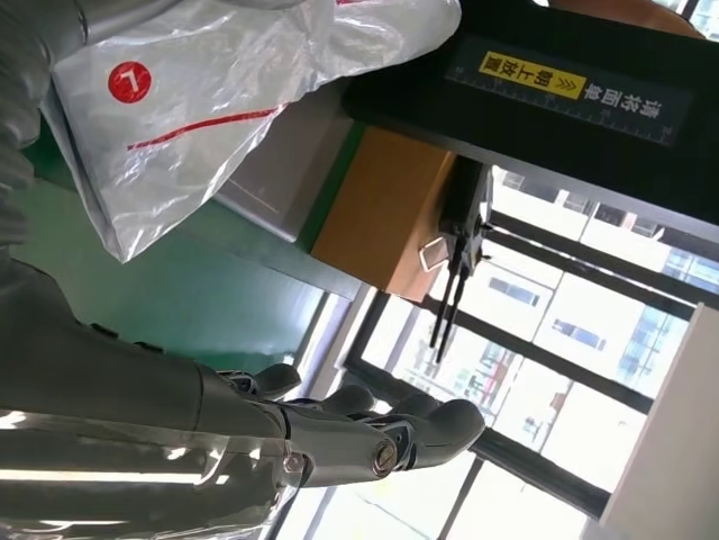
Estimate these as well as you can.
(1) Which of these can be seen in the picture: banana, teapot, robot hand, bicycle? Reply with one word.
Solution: Hand
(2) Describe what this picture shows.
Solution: A tilted view shows a dark grey robotic hand near a whitish plastic bag with red markings, with a brown box, a black panel with Chinese writing and bright windows beyond.
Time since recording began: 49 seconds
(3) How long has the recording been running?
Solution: It has been running for 49 seconds.
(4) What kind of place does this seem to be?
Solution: Indoors, beside large windows
(5) Which one is farther, camera-wise: the package at pixel column 217, row 79 or point column 515, row 219? Tell me briefly.
Solution: point column 515, row 219
